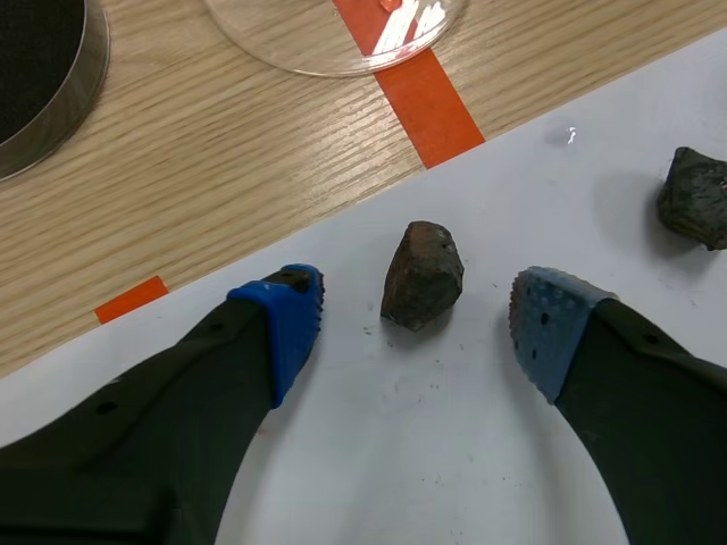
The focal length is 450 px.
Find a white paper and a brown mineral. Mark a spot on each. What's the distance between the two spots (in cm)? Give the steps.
White paper: at (454, 455), depth: about 11.9 cm
Brown mineral: at (420, 276), depth: about 10.7 cm
Difference across the image: about 4.9 cm
Depth difference = 11.9 - 10.7 = 1.2 cm
Total distance = sqrt(difference across the image^2 + depth difference^2) = sqrt(4.9^2 + 1.2^2) = 5.0 cm
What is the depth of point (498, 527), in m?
0.116
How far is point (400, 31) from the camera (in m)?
0.138
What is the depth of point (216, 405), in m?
0.087
